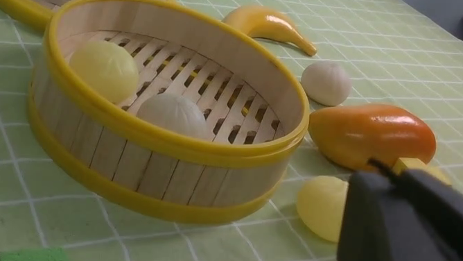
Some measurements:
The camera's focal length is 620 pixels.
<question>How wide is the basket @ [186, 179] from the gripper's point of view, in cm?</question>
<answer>19.4 cm</answer>
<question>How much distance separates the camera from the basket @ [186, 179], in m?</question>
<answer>0.419 m</answer>
